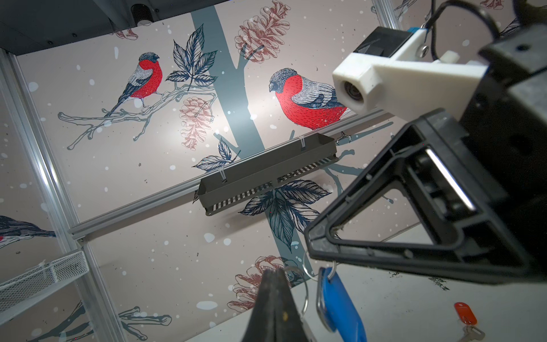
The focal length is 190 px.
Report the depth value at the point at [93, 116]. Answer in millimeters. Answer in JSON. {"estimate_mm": 610}
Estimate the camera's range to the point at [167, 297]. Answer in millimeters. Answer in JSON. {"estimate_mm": 623}
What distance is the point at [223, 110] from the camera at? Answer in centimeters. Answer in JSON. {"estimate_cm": 67.1}
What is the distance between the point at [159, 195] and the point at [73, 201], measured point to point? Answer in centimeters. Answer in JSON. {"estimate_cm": 26.9}
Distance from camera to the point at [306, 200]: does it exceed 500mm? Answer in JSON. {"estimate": true}
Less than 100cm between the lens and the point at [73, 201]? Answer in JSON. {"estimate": true}
